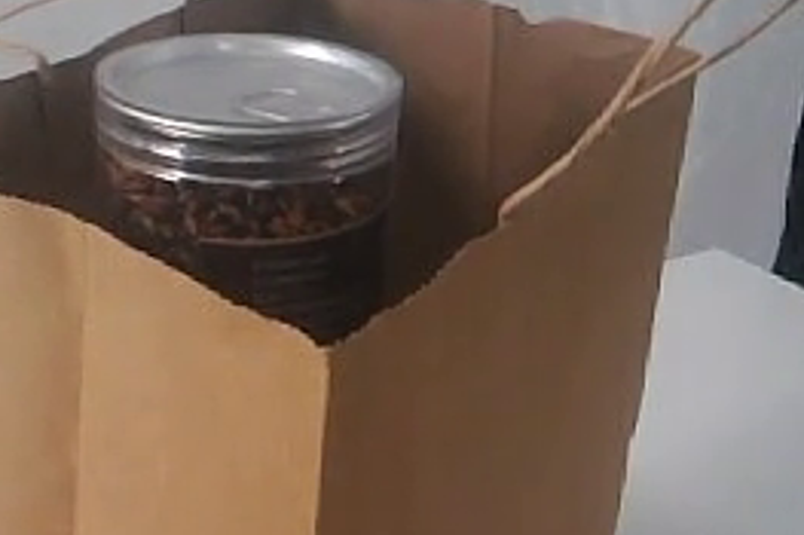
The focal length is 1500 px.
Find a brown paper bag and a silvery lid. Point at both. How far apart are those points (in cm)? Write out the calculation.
Brown paper bag: at (157, 502), depth ≈ 33.2 cm
Silvery lid: at (200, 102), depth ≈ 34.7 cm
Difference in the image plane ≈ 9.2 cm
Depth difference = 34.7 − 33.2 = 1.5 cm
Total distance = √(difference in the image plane² + depth difference²) = √(9.2² + 1.5²) = 9.3 cm
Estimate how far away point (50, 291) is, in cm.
32.9
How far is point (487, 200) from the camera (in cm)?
49.5
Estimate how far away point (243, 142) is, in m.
0.335
